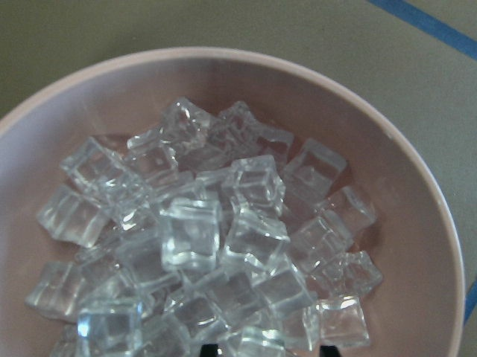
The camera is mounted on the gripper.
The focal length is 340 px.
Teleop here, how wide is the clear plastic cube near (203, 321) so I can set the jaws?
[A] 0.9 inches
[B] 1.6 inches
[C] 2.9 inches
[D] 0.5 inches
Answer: A
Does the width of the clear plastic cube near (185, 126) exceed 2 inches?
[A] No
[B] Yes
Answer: A
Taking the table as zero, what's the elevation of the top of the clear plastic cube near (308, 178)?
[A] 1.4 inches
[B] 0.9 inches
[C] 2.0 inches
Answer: C
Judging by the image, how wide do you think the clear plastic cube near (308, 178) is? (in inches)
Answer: 0.9 inches
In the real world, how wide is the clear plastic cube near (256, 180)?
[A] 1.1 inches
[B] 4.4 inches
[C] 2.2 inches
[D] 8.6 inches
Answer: A
